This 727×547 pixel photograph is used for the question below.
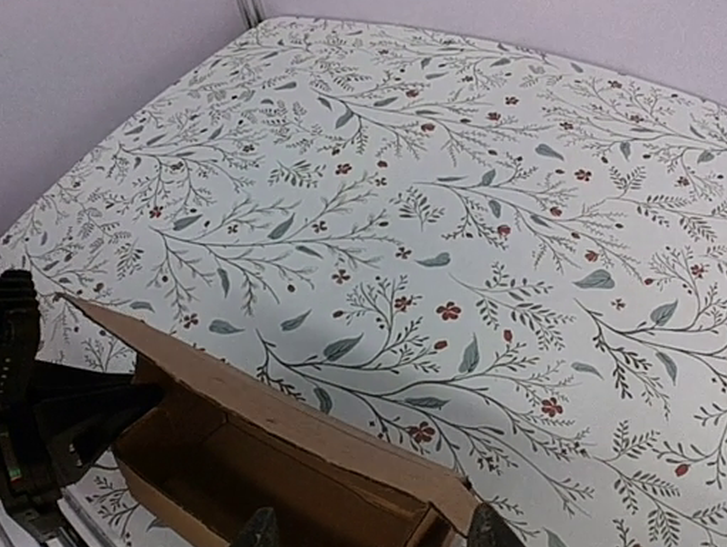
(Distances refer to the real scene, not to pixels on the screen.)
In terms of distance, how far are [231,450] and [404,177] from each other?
29.1 cm

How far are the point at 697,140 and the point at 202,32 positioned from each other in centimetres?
77.2

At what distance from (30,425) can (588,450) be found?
315 mm

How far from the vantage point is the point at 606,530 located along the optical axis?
241mm

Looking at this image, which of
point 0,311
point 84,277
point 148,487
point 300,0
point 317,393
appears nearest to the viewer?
point 0,311

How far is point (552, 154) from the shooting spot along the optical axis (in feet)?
1.465

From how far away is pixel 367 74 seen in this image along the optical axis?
0.592 metres

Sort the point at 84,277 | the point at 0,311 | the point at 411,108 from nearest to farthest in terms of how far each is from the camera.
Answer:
the point at 0,311
the point at 84,277
the point at 411,108

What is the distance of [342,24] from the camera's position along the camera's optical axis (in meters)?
0.715

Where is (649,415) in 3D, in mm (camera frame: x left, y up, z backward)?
(-193, -95, -279)

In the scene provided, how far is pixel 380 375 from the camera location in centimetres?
33.5

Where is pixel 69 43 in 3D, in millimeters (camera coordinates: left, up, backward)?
(422, 330, -554)

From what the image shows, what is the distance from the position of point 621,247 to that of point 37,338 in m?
0.402

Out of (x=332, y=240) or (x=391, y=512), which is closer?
(x=391, y=512)

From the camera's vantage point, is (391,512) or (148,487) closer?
(148,487)

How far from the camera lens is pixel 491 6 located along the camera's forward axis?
1.893 ft

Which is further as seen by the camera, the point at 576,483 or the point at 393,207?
the point at 393,207

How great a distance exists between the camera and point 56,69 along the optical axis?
553 mm

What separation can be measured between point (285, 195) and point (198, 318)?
0.151 metres

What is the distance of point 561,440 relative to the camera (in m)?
0.282

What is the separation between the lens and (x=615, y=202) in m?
0.396

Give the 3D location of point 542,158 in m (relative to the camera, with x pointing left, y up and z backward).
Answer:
(-0.176, 0.113, -0.446)

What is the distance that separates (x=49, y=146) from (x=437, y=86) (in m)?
0.551
